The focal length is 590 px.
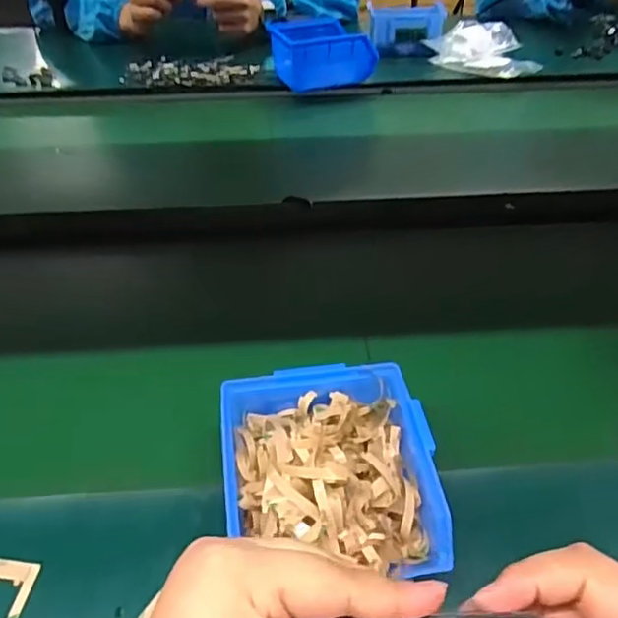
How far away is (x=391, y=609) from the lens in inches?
8.48

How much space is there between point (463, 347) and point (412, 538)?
1.809ft

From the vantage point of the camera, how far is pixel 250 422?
39.5 cm

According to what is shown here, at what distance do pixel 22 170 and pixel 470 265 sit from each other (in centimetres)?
96.7

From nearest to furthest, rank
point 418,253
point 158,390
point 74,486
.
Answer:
point 74,486 < point 158,390 < point 418,253

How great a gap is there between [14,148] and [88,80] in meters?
0.292

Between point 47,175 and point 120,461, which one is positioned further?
point 47,175

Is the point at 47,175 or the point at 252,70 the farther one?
the point at 47,175

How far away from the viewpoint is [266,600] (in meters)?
0.199

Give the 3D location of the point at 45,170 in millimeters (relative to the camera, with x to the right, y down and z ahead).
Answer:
(-569, -299, 1271)

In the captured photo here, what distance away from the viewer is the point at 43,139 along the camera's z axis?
121.3 centimetres

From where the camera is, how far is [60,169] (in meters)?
1.281

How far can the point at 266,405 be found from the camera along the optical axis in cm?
40.0

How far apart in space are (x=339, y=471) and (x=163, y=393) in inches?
20.25

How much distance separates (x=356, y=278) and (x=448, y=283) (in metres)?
0.139

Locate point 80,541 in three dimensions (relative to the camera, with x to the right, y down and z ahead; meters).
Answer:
(-0.147, 0.149, 0.377)

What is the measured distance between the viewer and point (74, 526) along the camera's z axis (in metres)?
0.386

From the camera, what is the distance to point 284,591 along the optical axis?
0.203 metres

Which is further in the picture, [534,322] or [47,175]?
[47,175]

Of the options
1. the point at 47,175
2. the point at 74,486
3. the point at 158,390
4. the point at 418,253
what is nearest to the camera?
the point at 74,486

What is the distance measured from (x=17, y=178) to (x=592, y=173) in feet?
3.777

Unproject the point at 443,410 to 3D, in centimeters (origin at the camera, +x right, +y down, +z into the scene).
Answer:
(19.9, 15.1, 87.2)

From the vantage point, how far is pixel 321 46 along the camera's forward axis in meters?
0.811
